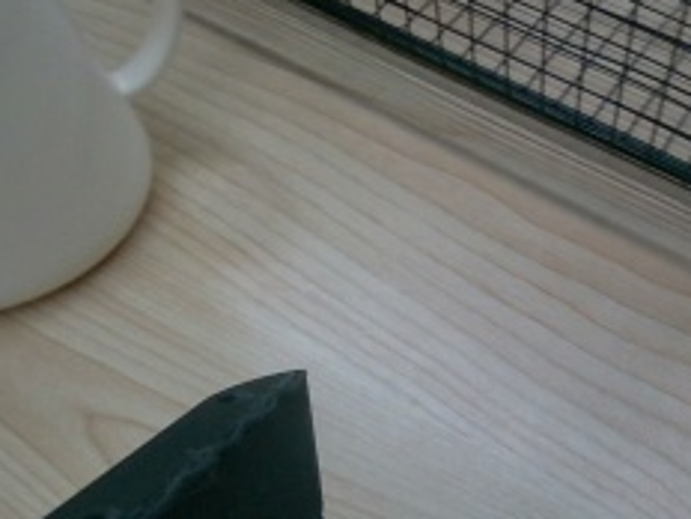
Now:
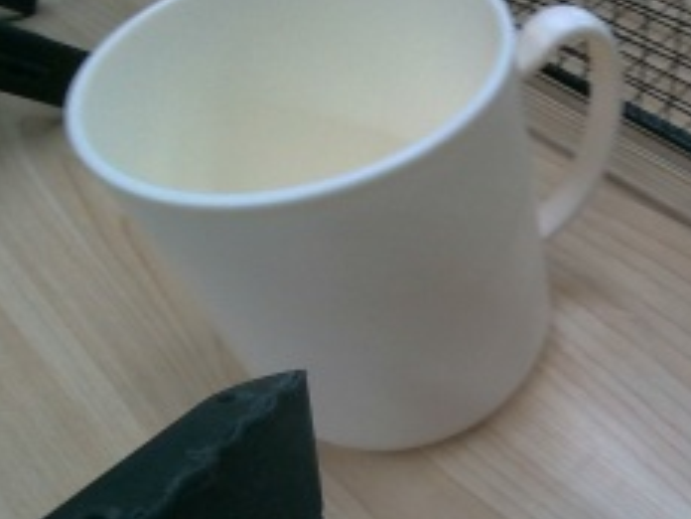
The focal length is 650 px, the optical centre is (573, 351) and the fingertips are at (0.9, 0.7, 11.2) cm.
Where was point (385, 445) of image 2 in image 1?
out of view
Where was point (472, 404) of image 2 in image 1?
[66, 260]
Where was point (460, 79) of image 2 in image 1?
out of view
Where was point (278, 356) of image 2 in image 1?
out of view
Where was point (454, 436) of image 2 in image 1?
[46, 296]
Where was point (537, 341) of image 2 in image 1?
[138, 195]
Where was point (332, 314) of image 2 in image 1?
out of view
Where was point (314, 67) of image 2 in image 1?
out of view
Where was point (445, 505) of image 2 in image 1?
[38, 362]
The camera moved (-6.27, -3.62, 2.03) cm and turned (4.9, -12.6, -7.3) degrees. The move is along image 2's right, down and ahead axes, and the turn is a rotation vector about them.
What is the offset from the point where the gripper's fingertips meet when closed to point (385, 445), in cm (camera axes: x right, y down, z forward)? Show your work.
Match in image 1: out of view, so can't triangulate
Depth: about 16.5 cm
Right of the camera = (x - centre x) * depth / focal length = (385 - 573) * 16.5 / 650 = -4.8 cm
Down from the camera = (y - centre y) * depth / focal length = (445 - 351) * 16.5 / 650 = 2.4 cm
Offset = (right, down, depth) - fingertips = (-4.8, 2.4, 16.5) - (0.9, 0.7, 11.2) = (-5.7, 1.7, 5.3) cm
Would the fingertips close on that exact spot? no
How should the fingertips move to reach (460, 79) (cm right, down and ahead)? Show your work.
Match in image 1: out of view, so can't triangulate
Depth: about 15.4 cm
Right of the camera = (x - centre x) * depth / focal length = (460 - 573) * 15.4 / 650 = -2.7 cm
Down from the camera = (y - centre y) * depth / focal length = (79 - 351) * 15.4 / 650 = -6.4 cm
Offset = (right, down, depth) - fingertips = (-2.7, -6.4, 15.4) - (0.9, 0.7, 11.2) = (-3.6, -7.1, 4.2) cm
Would the fingertips close on that exact spot? no
